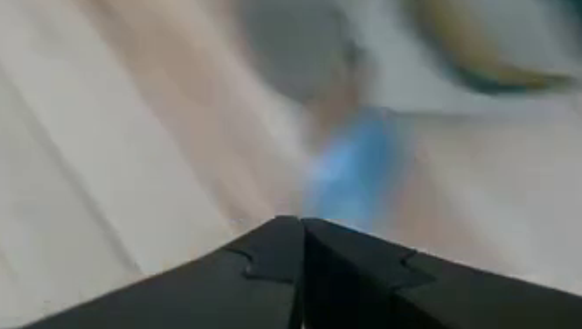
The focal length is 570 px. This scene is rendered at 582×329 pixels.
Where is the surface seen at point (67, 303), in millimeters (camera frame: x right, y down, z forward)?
(-92, 57, 228)

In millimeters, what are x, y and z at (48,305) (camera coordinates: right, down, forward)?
(-100, 58, 228)

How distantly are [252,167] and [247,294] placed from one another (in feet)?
0.602

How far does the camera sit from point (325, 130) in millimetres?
248

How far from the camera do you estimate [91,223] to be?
23.5cm

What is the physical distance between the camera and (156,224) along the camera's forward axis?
0.236 metres

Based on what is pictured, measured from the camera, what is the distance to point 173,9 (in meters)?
0.254

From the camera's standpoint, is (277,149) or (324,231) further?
(277,149)

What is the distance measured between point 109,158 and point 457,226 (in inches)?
5.93

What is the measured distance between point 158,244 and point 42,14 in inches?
4.67

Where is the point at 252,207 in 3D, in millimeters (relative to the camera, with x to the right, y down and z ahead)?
(-17, 18, 240)

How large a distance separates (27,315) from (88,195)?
0.179ft

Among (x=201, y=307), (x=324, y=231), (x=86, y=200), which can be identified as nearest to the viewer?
(x=201, y=307)

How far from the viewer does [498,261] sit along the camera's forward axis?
243 millimetres

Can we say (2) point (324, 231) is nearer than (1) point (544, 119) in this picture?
Yes

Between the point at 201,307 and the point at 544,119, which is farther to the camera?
the point at 544,119

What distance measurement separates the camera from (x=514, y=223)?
0.246 meters

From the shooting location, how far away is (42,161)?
238mm

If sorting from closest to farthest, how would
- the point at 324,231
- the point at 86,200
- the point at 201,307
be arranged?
the point at 201,307
the point at 324,231
the point at 86,200

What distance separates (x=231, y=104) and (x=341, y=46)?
5.5cm

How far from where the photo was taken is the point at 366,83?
0.253 metres

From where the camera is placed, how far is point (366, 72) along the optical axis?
0.831 ft
